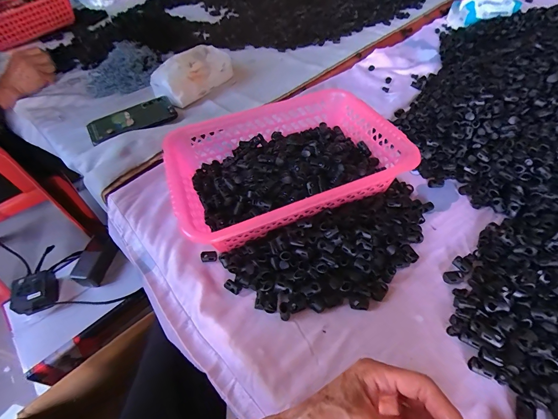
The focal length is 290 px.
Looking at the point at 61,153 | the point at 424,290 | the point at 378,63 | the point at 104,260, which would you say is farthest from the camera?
the point at 104,260

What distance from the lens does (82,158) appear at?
498 millimetres

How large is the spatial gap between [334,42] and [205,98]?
0.40 meters

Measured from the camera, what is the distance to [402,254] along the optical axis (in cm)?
34.8

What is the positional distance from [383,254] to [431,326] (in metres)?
0.09

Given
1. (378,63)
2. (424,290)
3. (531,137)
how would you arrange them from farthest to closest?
(378,63)
(531,137)
(424,290)

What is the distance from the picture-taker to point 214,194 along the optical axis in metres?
0.38

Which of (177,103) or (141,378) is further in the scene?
(177,103)

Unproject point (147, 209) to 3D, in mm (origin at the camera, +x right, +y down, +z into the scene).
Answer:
(-192, 0, 428)

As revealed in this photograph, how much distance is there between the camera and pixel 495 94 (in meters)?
0.46

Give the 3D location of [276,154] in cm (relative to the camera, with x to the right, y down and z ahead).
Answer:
(-0.3, -7.7, 40.5)

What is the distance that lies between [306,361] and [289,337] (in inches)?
1.10

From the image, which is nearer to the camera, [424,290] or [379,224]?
[424,290]

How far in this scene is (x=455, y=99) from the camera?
48.8 centimetres

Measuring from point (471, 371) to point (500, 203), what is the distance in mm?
226

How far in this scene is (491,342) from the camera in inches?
10.80

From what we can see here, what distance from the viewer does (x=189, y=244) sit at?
37.8cm

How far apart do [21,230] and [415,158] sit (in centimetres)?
128.9

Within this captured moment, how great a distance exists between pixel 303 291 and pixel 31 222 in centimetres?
115.8

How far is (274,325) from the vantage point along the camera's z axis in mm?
310

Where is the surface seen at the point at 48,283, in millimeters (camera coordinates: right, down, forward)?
(-544, 175, 688)

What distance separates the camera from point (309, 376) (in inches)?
10.89

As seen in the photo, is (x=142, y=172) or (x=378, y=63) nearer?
(x=142, y=172)
